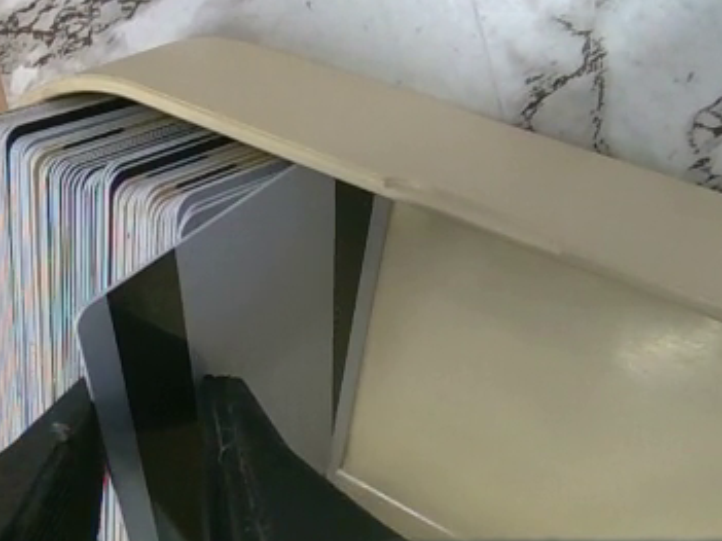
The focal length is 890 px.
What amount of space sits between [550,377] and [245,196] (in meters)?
0.074

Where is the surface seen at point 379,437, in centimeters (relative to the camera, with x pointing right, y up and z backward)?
(0.3, -3.6, -19.7)

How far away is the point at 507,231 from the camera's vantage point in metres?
0.121

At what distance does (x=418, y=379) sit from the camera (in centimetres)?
18.8

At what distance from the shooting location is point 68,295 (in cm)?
13.8

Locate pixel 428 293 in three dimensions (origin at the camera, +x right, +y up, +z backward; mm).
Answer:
(12, -4, -180)

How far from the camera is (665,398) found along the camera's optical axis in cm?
16.8

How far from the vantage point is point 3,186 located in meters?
0.136

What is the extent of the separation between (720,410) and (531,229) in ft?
0.216

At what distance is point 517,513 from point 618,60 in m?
0.092

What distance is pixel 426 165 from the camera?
130 millimetres

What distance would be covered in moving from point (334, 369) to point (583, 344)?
0.150ft

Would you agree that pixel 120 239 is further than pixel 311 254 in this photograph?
No

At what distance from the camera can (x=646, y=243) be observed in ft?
0.408

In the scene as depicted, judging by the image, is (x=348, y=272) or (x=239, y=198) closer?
(x=239, y=198)

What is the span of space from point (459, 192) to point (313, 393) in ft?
0.207

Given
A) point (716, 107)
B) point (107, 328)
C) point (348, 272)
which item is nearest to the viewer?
point (107, 328)

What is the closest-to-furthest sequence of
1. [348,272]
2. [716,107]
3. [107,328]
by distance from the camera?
[107,328]
[716,107]
[348,272]

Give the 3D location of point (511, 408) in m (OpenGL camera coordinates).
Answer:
(0.028, -0.027, -0.182)

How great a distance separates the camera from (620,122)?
155mm

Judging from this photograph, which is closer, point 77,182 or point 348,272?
point 77,182

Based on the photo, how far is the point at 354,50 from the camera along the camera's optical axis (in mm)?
169

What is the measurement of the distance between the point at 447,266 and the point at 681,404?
0.047 meters
